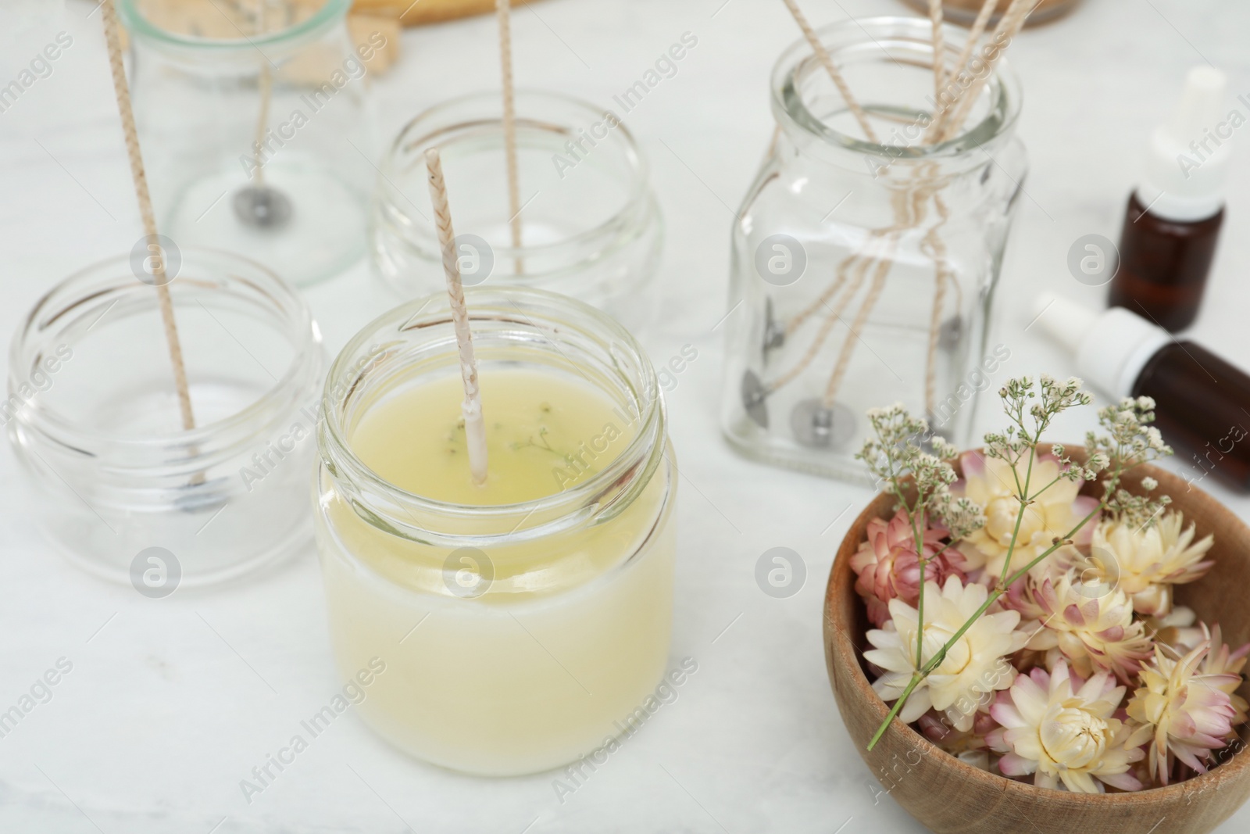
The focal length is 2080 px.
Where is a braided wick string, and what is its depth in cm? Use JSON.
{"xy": [458, 320], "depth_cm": 41.5}
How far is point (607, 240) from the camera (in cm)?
52.9
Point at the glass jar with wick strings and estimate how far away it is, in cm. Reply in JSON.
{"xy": [868, 250], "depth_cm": 50.5}
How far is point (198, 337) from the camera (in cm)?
54.0
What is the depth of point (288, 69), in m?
0.565
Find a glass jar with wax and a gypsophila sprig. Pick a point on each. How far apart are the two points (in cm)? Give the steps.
Glass jar with wax: pixel (504, 550), depth ≈ 42.1 cm
Gypsophila sprig: pixel (923, 493), depth ≈ 44.5 cm
Difference across the image ≈ 8.9 cm
Depth difference = 44.5 - 42.1 = 2.4 cm
Total distance = √(difference across the image² + depth difference²) = √(8.9² + 2.4²) = 9.2 cm
